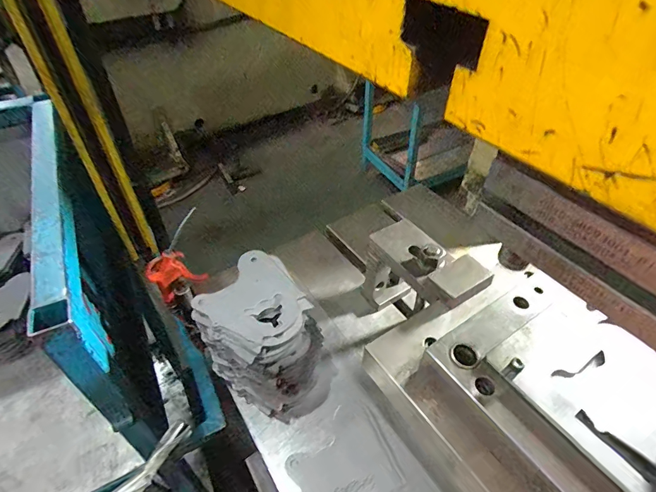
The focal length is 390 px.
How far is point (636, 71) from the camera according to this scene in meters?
0.104

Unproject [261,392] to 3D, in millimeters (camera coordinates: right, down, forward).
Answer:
(-96, 213, 571)

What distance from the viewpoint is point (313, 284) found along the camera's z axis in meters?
0.773

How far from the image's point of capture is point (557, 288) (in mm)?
493

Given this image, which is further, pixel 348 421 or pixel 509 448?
pixel 348 421

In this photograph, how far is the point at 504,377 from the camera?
1.324 ft

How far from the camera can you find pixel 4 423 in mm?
742

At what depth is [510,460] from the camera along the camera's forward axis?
1.240 feet

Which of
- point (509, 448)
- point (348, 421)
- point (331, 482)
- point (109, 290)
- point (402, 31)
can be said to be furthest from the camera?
point (109, 290)

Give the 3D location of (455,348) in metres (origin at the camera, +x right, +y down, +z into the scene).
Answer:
(0.140, 0.113, 0.430)

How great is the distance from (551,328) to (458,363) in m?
0.121

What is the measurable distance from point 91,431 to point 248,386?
0.380 m

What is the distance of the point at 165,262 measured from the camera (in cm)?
67.2

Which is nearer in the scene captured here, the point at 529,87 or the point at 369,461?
the point at 529,87

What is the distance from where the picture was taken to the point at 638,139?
0.110m

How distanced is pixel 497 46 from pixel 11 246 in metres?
1.151

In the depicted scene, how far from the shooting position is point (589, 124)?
0.118 meters

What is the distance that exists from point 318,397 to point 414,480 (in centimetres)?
16.9

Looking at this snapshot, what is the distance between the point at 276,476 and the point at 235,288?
25.3 cm

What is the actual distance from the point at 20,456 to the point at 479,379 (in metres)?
0.800

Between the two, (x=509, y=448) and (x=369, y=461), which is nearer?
(x=509, y=448)

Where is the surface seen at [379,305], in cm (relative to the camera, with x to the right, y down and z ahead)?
(9.3, 10.8, 70.9)

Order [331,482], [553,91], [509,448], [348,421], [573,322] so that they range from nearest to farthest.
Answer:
[553,91] < [509,448] < [573,322] < [331,482] < [348,421]
